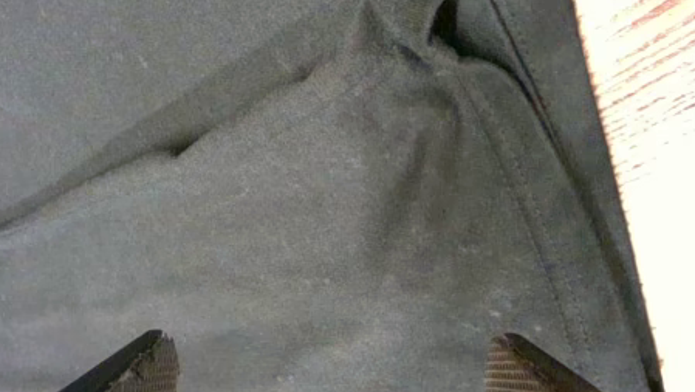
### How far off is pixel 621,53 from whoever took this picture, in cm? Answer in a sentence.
From the viewpoint of this photo, pixel 621,53 is 12.5 centimeters away.

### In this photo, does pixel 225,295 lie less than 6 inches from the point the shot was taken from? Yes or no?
No.

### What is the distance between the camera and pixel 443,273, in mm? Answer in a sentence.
Relative to the camera, pixel 443,273 sits at a depth of 176 millimeters.

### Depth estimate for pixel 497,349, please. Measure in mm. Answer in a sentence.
Pixel 497,349 lies at roughly 94 millimeters from the camera.

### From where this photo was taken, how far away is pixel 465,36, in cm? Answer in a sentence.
Looking through the camera, pixel 465,36 is about 13.6 centimeters away.

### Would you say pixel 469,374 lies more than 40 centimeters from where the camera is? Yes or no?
No.

